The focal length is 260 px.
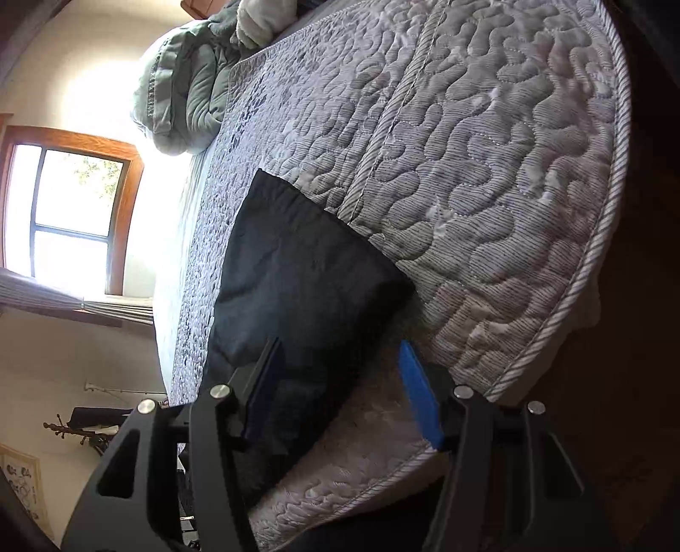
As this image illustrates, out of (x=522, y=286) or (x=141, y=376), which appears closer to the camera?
(x=522, y=286)

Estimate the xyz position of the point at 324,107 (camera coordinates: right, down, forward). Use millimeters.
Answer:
(-17, -179, 229)

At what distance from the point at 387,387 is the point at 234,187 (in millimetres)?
406

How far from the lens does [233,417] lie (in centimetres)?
6.9

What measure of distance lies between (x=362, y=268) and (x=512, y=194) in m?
0.10

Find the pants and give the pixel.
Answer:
[298, 272]

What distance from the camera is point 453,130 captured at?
0.439 ft

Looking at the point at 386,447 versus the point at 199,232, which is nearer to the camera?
the point at 386,447

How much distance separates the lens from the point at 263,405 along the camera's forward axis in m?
0.08

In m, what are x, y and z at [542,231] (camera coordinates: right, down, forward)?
(0.099, -0.024, 0.099)

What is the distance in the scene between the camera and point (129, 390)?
2.15 metres

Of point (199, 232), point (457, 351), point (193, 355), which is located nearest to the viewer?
point (457, 351)

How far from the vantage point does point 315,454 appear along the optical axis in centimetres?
19.6

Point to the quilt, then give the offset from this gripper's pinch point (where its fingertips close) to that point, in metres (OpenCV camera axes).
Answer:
(489,170), offset (0.081, -0.097, -0.010)

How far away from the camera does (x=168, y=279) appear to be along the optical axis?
3.734 ft

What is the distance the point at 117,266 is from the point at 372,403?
254.1cm

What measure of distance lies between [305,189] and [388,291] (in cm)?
14.0

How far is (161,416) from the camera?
2.44 inches

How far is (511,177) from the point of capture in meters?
0.11
